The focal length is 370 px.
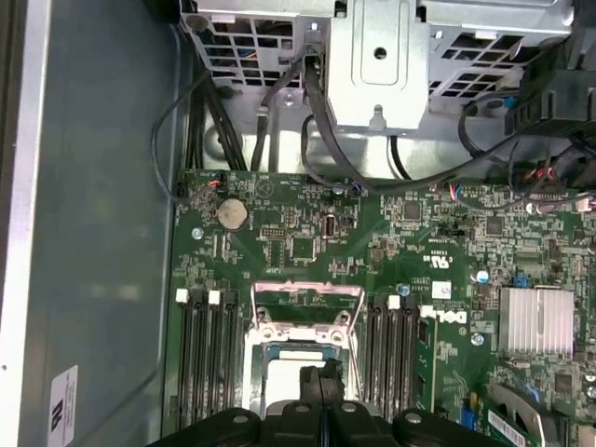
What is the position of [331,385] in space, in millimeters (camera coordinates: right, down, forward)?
(12, 57, 134)

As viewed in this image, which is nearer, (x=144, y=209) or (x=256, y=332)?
(x=144, y=209)

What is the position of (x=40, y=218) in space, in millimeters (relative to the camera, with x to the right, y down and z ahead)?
(-75, -3, 108)

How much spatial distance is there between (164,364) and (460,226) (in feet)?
0.737

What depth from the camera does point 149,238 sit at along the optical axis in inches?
8.61

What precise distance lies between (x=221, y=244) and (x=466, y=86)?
197mm

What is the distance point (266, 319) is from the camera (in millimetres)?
250

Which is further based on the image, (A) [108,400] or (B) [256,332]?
(B) [256,332]

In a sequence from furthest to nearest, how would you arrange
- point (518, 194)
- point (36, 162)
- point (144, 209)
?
1. point (518, 194)
2. point (144, 209)
3. point (36, 162)

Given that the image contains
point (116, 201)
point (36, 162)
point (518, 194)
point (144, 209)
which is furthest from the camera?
point (518, 194)

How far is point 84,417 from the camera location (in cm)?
15.4

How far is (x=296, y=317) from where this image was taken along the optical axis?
252 mm

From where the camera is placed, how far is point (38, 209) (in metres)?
0.106

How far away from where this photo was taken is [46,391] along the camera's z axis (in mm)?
128

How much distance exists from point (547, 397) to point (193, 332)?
0.812 feet

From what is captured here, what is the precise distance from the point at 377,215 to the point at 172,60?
0.563 ft

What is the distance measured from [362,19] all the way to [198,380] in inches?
9.29

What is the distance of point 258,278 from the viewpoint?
25.2 centimetres

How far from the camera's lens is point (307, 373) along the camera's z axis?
0.149 metres

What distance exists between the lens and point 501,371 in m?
0.252

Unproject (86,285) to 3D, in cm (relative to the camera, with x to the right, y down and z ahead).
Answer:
(-8.7, 2.4, 15.2)

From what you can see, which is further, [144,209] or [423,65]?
[144,209]

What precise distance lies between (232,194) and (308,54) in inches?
4.08
